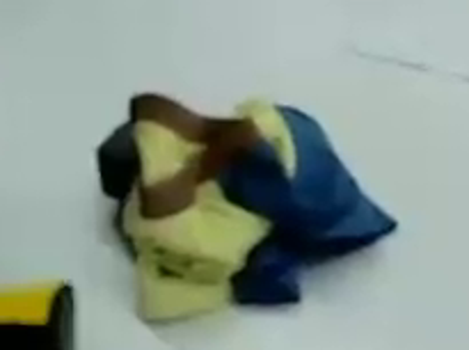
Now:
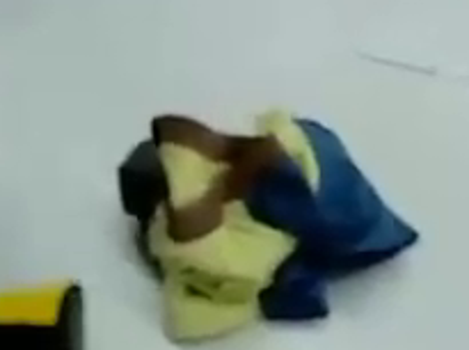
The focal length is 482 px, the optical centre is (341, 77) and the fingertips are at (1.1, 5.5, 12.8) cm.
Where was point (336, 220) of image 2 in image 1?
[311, 206]
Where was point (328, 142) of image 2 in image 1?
[308, 130]
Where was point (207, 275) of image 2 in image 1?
[178, 255]
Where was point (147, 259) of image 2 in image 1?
[122, 239]
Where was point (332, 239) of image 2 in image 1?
[306, 224]
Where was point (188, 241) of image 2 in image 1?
[159, 218]
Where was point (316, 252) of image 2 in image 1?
[291, 237]
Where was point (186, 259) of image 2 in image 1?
[158, 238]
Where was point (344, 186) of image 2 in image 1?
[322, 173]
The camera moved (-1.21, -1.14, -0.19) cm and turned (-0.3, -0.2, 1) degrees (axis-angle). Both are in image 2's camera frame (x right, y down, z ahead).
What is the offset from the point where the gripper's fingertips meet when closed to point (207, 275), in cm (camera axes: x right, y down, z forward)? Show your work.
Same point in image 1: (178, 255)
Lens distortion: large, but it has little effect on this depth
With the camera's turn undone = (178, 255) rotated by (0.3, 0.2, -1) degrees = (183, 255)
Shift in x = 183 − 207 = -24 px
Pixels from centre = 183 − 341 = -158 px
Depth = (focal length × move right − pixels from centre × move ahead) / shift = (482 × (-1.21) − (-158) × (-0.19)) / (-24) = (-583.22 − 30.02) / (-24) = -613.24 / (-24) = 25.6 cm
Right of the camera ≈ -7.8 cm
Down from the camera ≈ 11.5 cm
From the fingertips = (right, down, depth) − fingertips = (-7.8, 11.5, 25.6) − (1.1, 5.5, 12.8) = (-8.9, 6.0, 12.8) cm
Would the fingertips close on that exact spot? no
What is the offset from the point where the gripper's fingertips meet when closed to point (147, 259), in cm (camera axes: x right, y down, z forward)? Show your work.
Same point in image 1: (122, 239)
Lens distortion: too large to triangulate
Depth ≈ 30.2 cm
Right of the camera ≈ -13.6 cm
Down from the camera ≈ 12.8 cm
From the fingertips = (right, down, depth) − fingertips = (-13.6, 12.8, 30.2) − (1.1, 5.5, 12.8) = (-14.7, 7.3, 17.4) cm
Would the fingertips close on that exact spot? no
